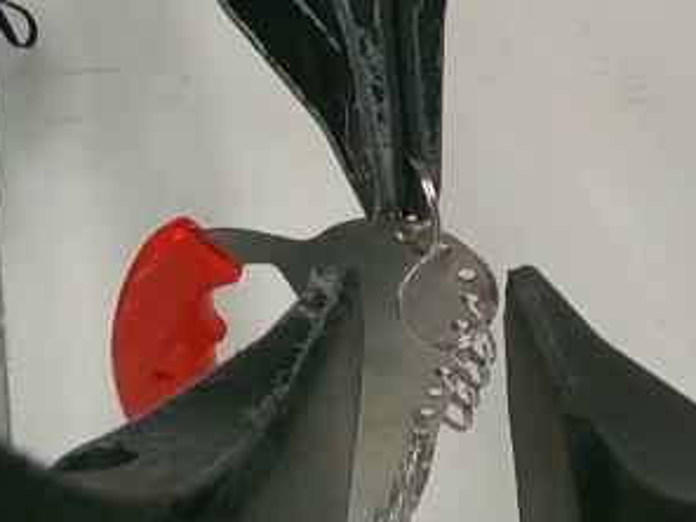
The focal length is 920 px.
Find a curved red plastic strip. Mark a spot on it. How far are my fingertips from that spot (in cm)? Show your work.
Where the fingertips would meet: pixel (434, 284), depth ≈ 14.9 cm
Curved red plastic strip: pixel (165, 335), depth ≈ 21.5 cm
Forward = object depth − fingertip depth = 21.5 − 14.9 = 6.6 cm
Right of the fingertips ≈ -6.4 cm
Down from the fingertips ≈ 2.0 cm
Straight-line distance = √(forward² + right² + down²) = √(6.6² + (-6.4)² + 2.0²) = 9.4 cm
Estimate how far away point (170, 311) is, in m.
0.212
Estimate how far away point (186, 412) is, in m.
0.086
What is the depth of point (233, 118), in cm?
62.2
